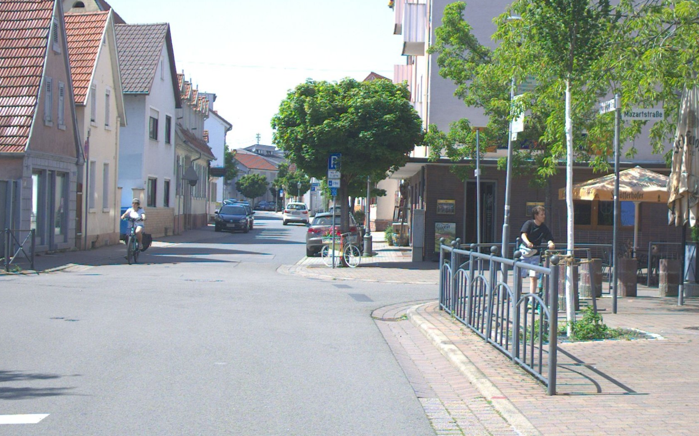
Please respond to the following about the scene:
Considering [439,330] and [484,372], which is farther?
[439,330]

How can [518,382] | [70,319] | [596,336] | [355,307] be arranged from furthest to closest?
1. [355,307]
2. [70,319]
3. [596,336]
4. [518,382]

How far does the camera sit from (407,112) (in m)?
37.3

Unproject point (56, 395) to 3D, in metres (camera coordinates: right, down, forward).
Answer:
(-2.31, 1.39, 11.31)

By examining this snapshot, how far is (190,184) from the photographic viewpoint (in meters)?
67.0

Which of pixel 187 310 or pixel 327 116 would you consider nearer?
pixel 187 310

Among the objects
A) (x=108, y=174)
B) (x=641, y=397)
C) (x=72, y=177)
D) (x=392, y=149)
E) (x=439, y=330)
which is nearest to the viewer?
(x=641, y=397)

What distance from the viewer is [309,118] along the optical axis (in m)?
38.6

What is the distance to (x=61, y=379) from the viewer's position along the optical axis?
12.6m

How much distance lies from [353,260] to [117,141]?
1298 cm

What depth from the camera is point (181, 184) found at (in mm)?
64986

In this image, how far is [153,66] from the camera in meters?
58.6

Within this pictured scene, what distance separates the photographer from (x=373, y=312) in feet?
69.3

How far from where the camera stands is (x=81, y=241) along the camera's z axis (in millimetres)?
42842

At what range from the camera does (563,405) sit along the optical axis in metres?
10.3

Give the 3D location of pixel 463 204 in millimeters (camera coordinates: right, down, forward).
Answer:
(3217, -373, 40333)

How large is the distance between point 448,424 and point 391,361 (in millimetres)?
4227

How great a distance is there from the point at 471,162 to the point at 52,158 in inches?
454

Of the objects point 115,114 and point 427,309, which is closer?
point 427,309

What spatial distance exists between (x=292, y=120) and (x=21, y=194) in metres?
7.42

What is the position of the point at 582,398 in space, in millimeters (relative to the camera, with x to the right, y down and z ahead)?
(1738, 1337, 10659)

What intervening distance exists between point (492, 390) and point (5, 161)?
93.7 ft

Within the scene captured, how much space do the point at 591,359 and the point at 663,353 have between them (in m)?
0.91
